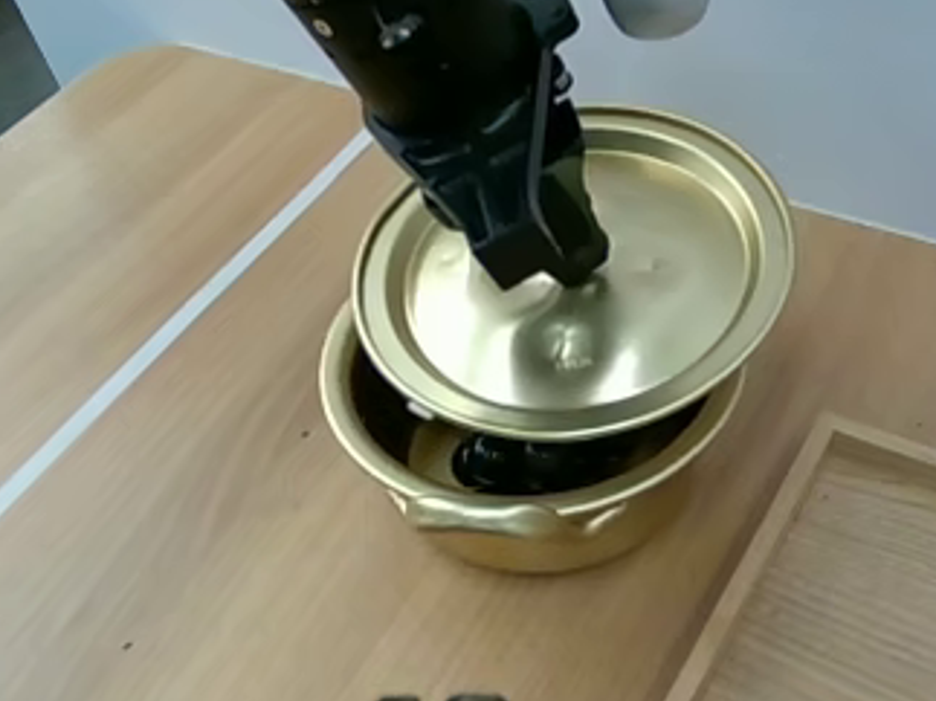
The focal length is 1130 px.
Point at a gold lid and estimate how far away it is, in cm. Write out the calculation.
Location: (552, 363)
Edges: (382, 372), (777, 191)
Span in pixels = sqrt((777 - 382)^2 + (372 - 191)^2) = 434 px
Physical span ≈ 16.5 cm
Depth = focal length * physical span / span in pixels = 1130 * 16.5 / 434 = 43.0 cm
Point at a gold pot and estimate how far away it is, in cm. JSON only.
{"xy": [586, 528], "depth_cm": 40.3}
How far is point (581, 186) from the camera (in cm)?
38.5
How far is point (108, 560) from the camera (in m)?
0.476
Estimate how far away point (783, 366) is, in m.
0.516
